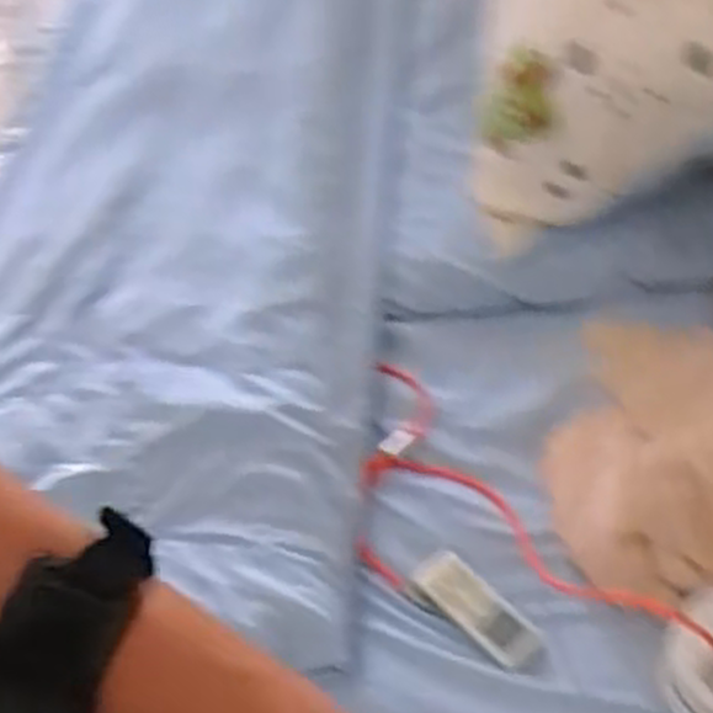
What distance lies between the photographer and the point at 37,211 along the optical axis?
1.121m

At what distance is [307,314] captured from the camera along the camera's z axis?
100.6 centimetres

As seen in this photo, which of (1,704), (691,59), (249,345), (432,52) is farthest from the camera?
(432,52)

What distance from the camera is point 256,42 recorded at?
4.074 ft

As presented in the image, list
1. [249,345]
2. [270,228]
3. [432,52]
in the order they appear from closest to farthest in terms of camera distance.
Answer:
[249,345], [270,228], [432,52]

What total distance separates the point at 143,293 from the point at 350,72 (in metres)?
0.392

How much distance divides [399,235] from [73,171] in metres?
0.370

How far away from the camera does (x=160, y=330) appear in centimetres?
100.3

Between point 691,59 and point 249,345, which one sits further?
point 249,345

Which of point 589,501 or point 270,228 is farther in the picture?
point 270,228

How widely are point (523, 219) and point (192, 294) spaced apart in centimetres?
34.1

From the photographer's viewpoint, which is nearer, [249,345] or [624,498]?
[624,498]

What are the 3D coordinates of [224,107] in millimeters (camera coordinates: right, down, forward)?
(-145, -286, 1180)

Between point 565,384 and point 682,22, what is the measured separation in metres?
0.351

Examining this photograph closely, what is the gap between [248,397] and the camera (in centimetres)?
94.0

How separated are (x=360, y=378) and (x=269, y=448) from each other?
0.446 feet

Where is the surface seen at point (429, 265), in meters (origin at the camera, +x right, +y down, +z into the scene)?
(0.080, -0.097, 1.050)

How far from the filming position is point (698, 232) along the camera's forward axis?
961mm

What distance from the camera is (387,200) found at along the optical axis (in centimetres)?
111.4

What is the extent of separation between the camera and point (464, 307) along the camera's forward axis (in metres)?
1.046

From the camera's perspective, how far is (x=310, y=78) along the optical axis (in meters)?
1.215

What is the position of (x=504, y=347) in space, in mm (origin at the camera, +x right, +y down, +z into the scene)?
(156, -9, 1022)

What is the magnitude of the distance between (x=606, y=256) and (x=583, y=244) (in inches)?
1.09
